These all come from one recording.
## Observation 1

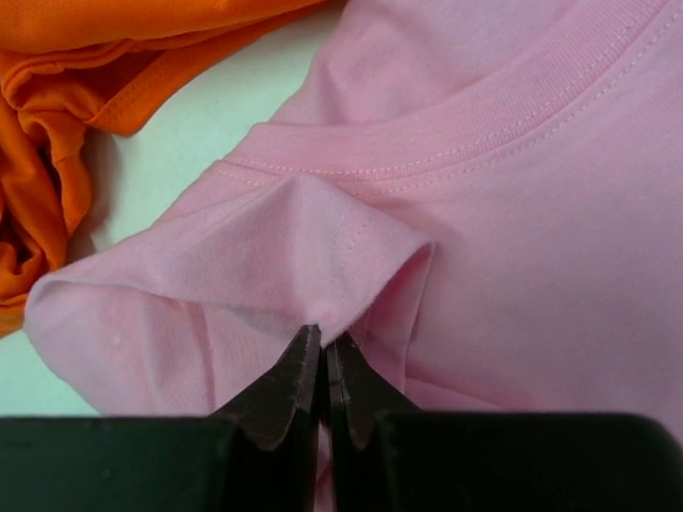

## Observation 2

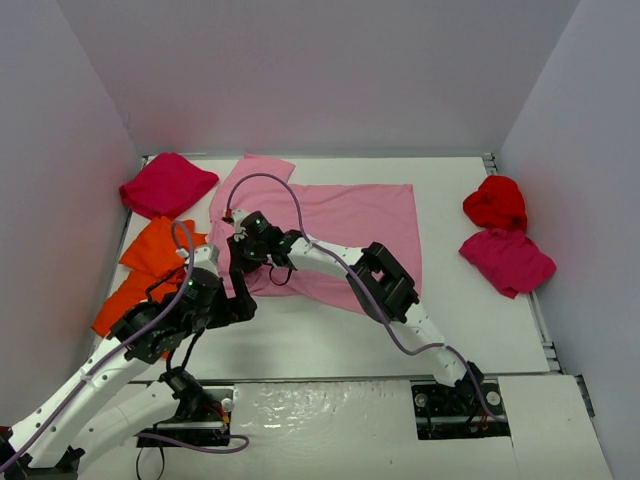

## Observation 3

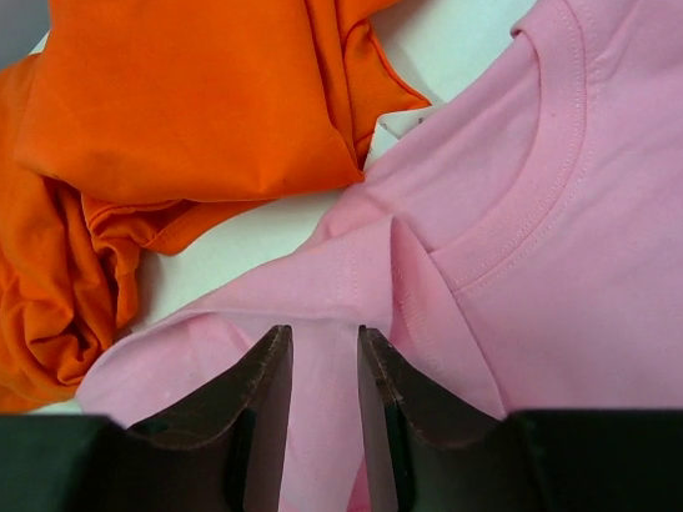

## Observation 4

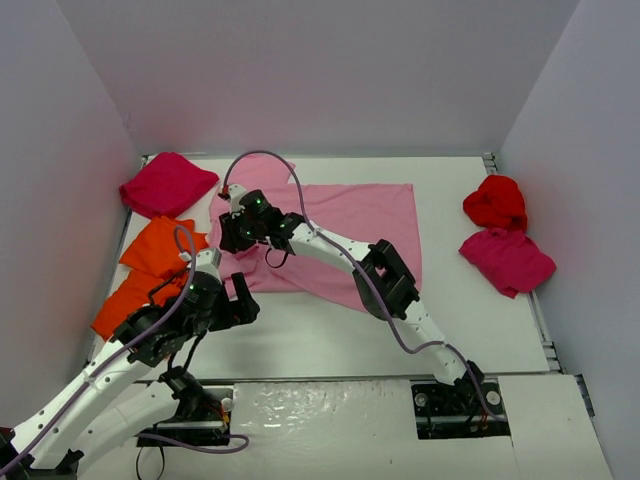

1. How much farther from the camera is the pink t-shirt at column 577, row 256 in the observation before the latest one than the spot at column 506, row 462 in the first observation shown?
15.8 centimeters
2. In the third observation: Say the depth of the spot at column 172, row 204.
24.1 centimeters
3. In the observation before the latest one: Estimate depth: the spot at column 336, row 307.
18.8 centimeters
